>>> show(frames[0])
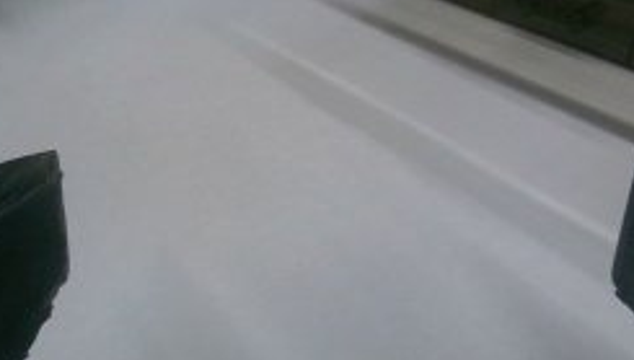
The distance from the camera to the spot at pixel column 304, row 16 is 0.313 metres.
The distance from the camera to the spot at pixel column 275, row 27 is 0.306 metres.
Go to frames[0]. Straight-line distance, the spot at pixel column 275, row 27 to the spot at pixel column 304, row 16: 0.019 metres.
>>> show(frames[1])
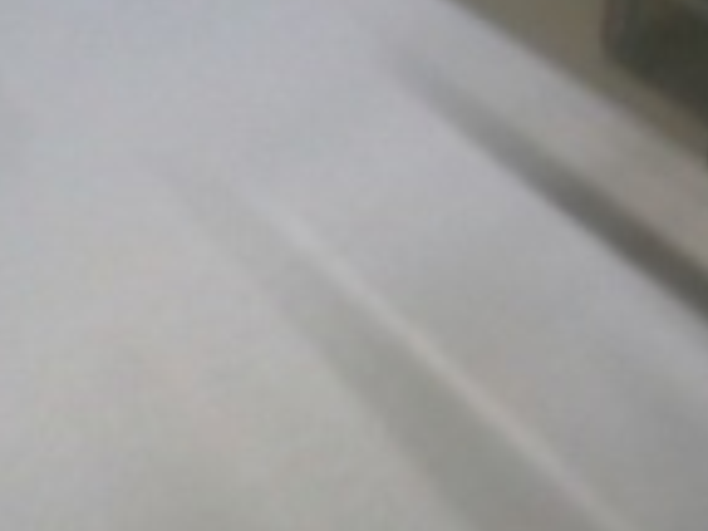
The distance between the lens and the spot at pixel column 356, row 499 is 0.206 metres.
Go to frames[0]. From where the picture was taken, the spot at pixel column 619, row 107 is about 0.238 metres away.
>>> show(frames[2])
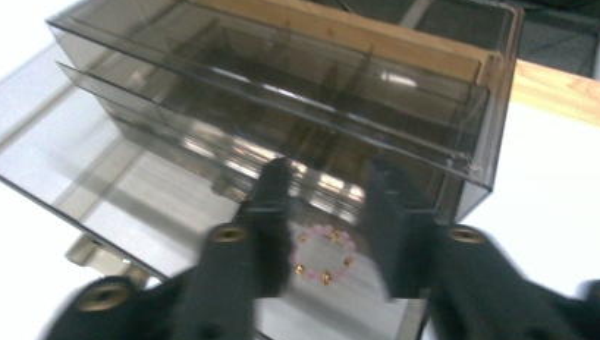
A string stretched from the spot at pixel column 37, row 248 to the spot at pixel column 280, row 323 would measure 0.169 metres.
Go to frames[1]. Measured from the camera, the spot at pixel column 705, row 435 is 0.211 metres away.
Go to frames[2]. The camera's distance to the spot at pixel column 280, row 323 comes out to 0.183 metres.
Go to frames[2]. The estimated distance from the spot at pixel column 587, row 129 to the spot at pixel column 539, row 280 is 0.150 metres.
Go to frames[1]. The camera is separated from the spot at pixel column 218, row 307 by 0.239 metres.
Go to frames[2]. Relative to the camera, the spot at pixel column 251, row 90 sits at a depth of 0.142 metres.
